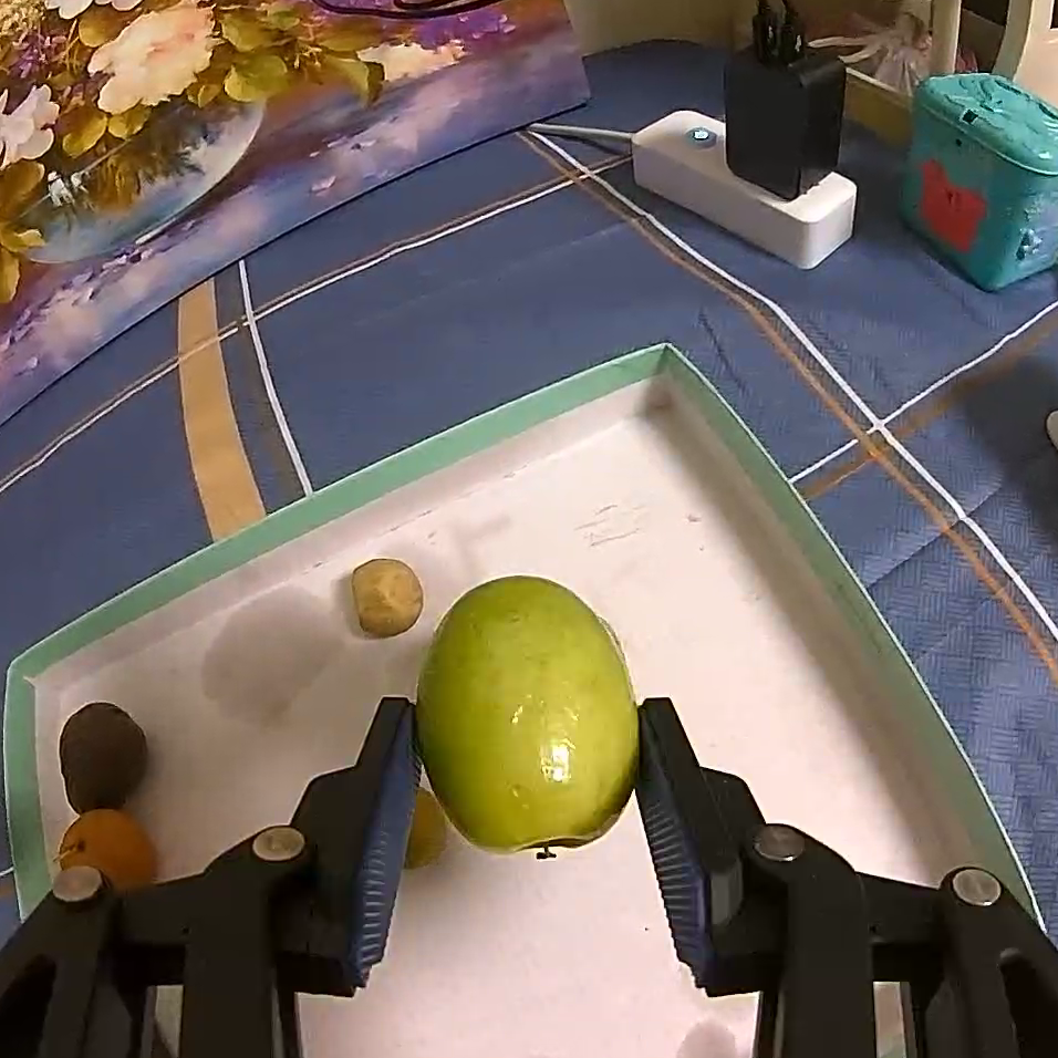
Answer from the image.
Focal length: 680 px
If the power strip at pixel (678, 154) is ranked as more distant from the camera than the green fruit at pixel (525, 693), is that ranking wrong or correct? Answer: correct
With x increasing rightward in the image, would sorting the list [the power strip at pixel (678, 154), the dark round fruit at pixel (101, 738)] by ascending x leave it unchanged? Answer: no
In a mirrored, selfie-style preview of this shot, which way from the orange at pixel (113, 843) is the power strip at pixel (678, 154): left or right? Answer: left
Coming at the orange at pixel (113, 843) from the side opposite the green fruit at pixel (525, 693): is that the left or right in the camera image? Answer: left
